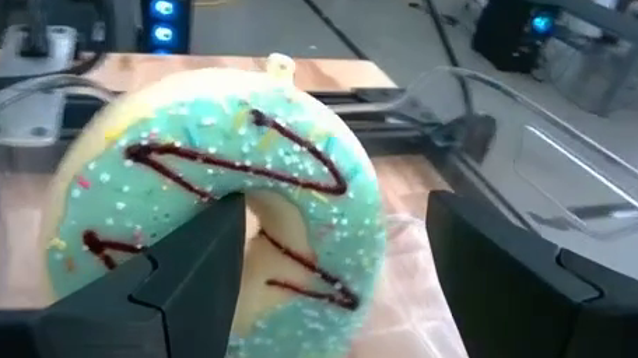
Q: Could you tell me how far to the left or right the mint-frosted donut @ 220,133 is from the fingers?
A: Left: 0.028 m.
